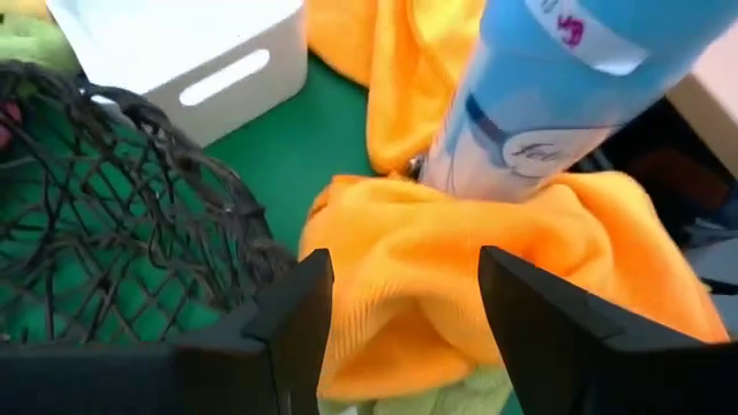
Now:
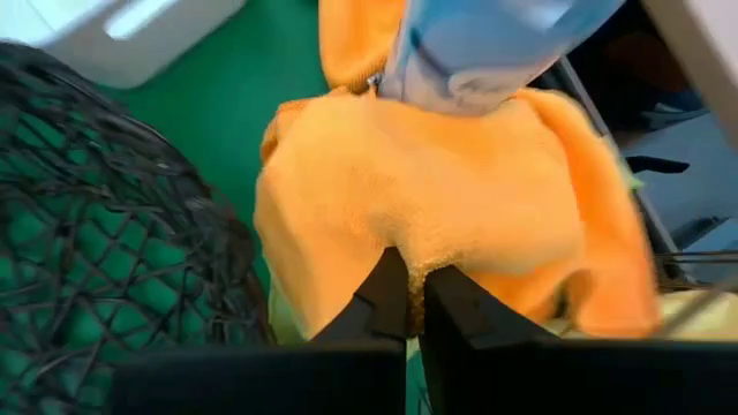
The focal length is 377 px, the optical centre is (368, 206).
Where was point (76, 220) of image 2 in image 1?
[119, 275]
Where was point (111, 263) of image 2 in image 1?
[143, 322]
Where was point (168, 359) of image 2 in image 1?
on the gripper
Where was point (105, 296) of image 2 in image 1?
hidden
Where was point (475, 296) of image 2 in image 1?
on the gripper
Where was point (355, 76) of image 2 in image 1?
[400, 155]
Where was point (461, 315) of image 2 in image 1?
on the gripper
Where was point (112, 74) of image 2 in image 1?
hidden
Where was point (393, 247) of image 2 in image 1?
moved
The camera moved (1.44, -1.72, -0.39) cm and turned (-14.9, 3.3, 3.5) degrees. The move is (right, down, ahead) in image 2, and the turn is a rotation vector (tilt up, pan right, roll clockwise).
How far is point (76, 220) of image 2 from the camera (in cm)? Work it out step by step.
Same point in image 1: (119, 275)
Lens distortion: small
Corrected for the turn = (119, 275) rotated by (14.9, -3.3, -3.5) degrees = (94, 193)
Disparity in y = 193 − 220 = -27 px
Pixels from centre = 193 − 206 = -13 px
Depth = (focal length × move down − pixels from centre × move ahead) / disparity = (377 × (-1.72) − (-13) × (-0.39)) / (-27) = (-648.44 − 5.07) / (-27) = -653.51 / (-27) = 24.2 cm
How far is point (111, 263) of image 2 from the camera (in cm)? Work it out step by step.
Same point in image 1: (143, 322)
Lens distortion: small
Corrected for the turn = (143, 322) rotated by (14.9, -3.3, -3.5) degrees = (129, 237)
Disparity in y = 237 − 263 = -26 px
Pixels from centre = 237 − 206 = 31 px
Depth = (focal length × move down − pixels from centre × move ahead) / disparity = (377 × (-1.72) − 31 × (-0.39)) / (-26) = (-648.44 − (-12.09)) / (-26) = -636.35 / (-26) = 24.5 cm
